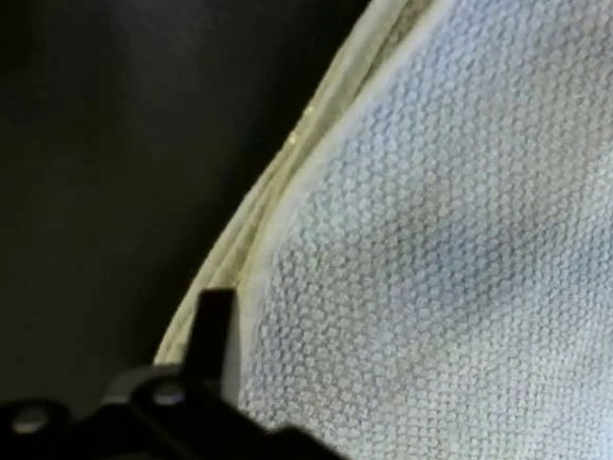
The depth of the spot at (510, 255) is 25 centimeters.
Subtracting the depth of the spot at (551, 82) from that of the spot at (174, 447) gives -12 centimeters.
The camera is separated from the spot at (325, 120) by 20 centimeters.
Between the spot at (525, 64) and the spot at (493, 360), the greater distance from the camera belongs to the spot at (493, 360).
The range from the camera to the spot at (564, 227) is 26 centimeters.
